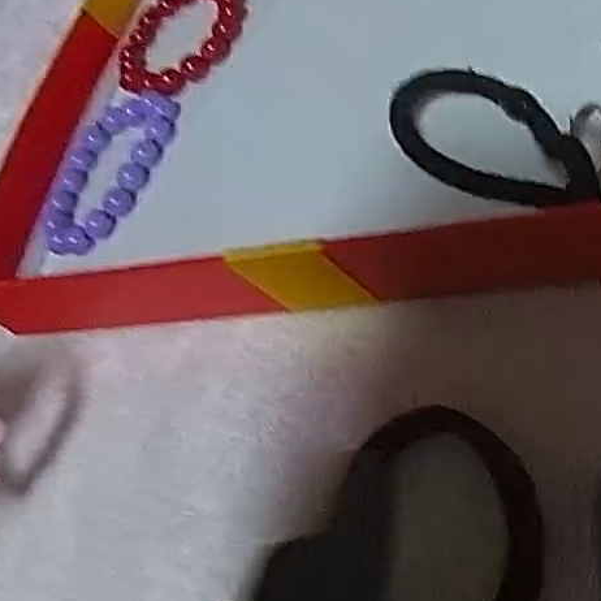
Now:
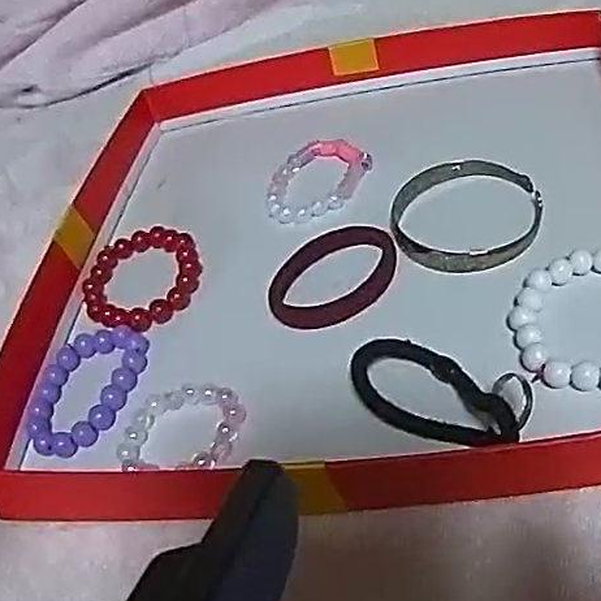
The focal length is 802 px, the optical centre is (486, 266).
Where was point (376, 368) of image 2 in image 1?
[429, 107]
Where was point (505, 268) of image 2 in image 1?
out of view
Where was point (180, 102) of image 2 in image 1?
out of view
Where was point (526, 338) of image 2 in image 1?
out of view
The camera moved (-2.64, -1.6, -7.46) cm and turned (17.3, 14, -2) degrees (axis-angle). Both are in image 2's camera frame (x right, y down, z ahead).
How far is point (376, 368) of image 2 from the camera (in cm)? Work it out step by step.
In image 1: (429, 107)
Lens distortion: small
With the camera's turn undone = (429, 107) rotated by (-17.3, -14, 2) degrees = (227, 345)
Disparity in x = 227 - 376 = -149 px
Pixels from centre = 227 - 486 = -259 px
Depth = (focal length * move right - pixels from centre * move ahead) / disparity = (802 * (-2.64) - (-259) * (-7.46)) / (-149) = (-2117.28 - 1932.14) / (-149) = -4049.42 / (-149) = 27.2 cm
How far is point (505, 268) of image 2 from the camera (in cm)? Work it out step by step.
In image 1: out of view, so can't triangulate
Estimated depth ~ 31.0 cm
